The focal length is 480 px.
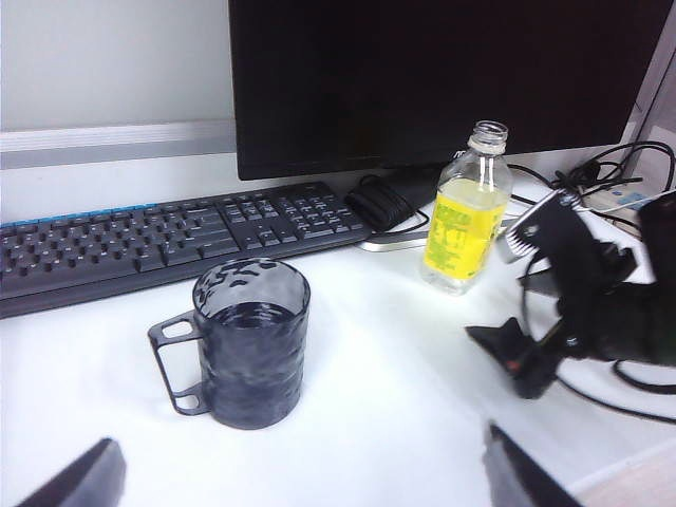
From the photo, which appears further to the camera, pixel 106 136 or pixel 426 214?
pixel 426 214

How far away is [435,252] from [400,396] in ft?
0.527

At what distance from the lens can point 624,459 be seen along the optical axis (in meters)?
0.349

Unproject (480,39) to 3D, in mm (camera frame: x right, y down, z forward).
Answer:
(139, -225, 504)

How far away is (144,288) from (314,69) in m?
0.262

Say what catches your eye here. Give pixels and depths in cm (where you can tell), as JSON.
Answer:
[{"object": "white table", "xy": [370, 370], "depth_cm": 39.5}, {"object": "dark grey dimpled cup", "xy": [250, 340], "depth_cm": 28.9}, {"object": "small clear plastic bottle", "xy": [465, 207]}]

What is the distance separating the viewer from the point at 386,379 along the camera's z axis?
1.273 feet

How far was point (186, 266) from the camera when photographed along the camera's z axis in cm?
45.6

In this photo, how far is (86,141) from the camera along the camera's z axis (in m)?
0.493

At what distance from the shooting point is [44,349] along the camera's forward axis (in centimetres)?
38.1

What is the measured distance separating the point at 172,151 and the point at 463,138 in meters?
0.335

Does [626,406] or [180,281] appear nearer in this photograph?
[626,406]

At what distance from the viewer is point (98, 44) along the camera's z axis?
1.523 feet

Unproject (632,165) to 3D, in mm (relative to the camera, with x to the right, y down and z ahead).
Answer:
(507, -159, 858)

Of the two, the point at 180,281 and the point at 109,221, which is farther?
the point at 109,221

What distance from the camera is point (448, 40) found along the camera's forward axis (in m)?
0.490

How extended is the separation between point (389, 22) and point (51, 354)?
0.411 meters

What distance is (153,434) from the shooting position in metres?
0.328
